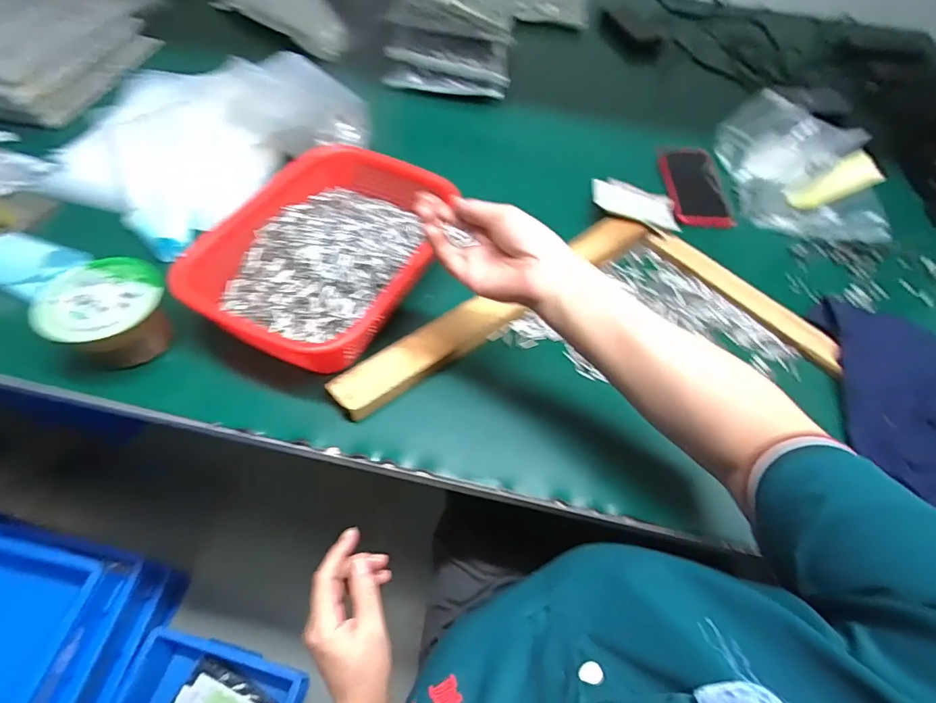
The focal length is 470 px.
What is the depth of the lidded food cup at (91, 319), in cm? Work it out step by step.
Opposite edges: (27, 319), (168, 319)
Real span ≈ 14.0 cm
Span in the image = 168 - 27 = 141 px
Distance from the camera = focal length * real span / span in the image = 470 * 14.0 / 141 = 46.7 cm
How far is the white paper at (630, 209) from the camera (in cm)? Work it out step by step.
Opposite edges: (591, 197), (679, 226)
Real span ≈ 12.6 cm
Span in the image = sqrt((679 - 591)^2 + (226 - 197)^2) = 93 px
Distance from the camera = focal length * real span / span in the image = 470 * 12.6 / 93 = 63.7 cm
